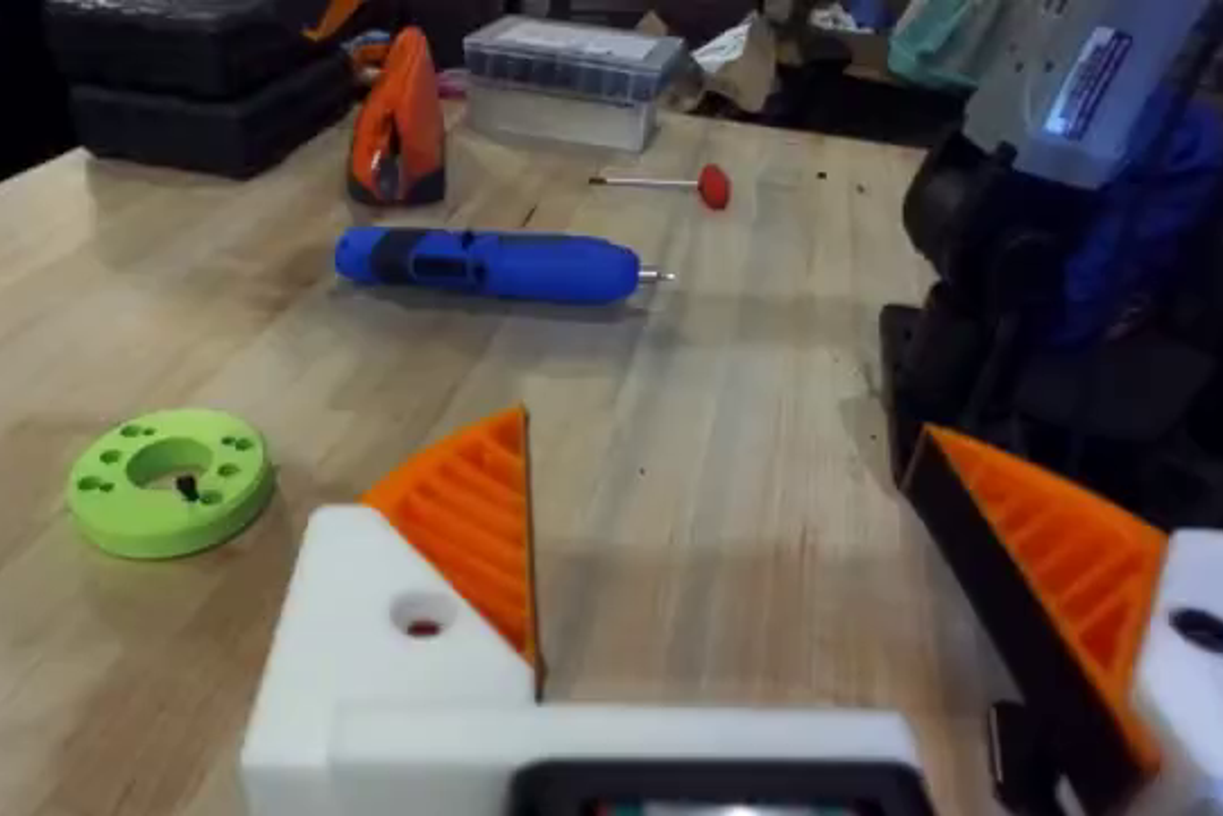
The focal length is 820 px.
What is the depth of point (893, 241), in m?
0.683
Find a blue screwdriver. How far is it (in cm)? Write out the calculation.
Location: (546, 268)
Edge pixels: (335, 260), (661, 272)
Size in pixels = sqrt((661 - 335)**2 + (272 - 260)**2) = 326 px
Real size ~ 23.0 cm
Distance from the camera = focal length * real size / size in pixels = 820 * 23.0 / 326 = 57.9 cm
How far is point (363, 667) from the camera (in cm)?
12.1
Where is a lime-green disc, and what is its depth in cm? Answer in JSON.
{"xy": [150, 520], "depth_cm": 35.7}
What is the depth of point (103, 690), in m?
0.313
